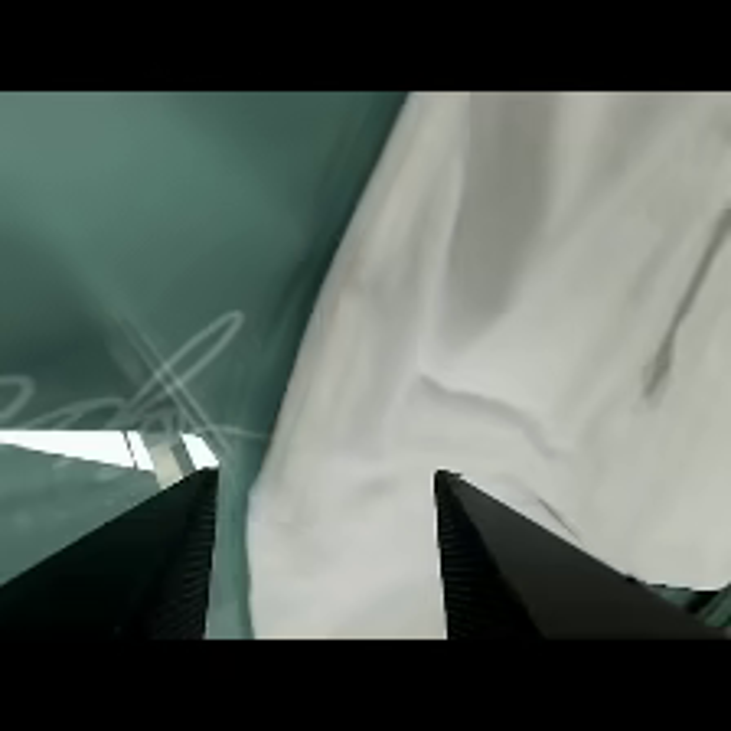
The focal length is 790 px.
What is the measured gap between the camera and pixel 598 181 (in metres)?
0.224

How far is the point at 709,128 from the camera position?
0.242 metres

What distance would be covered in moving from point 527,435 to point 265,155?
0.183 meters

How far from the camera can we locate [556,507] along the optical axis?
36.3cm

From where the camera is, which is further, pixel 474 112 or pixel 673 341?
pixel 673 341

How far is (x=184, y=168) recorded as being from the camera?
0.464 feet

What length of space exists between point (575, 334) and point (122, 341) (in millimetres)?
170

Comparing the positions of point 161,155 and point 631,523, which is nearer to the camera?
point 161,155

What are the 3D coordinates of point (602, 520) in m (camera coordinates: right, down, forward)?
(0.137, 0.075, 0.412)

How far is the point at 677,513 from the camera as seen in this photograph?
491 millimetres

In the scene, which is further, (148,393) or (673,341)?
(673,341)

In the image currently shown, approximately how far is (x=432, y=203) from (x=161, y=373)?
0.246 feet

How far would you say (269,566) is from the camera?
246 mm

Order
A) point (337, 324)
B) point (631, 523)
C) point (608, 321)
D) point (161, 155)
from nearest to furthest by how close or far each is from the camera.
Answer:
point (161, 155) < point (337, 324) < point (608, 321) < point (631, 523)

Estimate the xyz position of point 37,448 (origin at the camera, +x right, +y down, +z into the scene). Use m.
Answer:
(-0.063, 0.015, 0.162)

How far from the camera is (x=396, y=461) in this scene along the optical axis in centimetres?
25.3

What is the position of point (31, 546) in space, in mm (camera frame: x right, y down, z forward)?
(-70, 38, 178)

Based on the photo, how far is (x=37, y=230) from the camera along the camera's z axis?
133 millimetres

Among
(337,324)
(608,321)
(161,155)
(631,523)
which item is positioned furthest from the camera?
(631,523)

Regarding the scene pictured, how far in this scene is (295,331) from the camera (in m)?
0.186

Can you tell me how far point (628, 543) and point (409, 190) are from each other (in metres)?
0.356

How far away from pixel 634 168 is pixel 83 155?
0.167 metres

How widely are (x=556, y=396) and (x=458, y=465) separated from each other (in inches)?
1.89
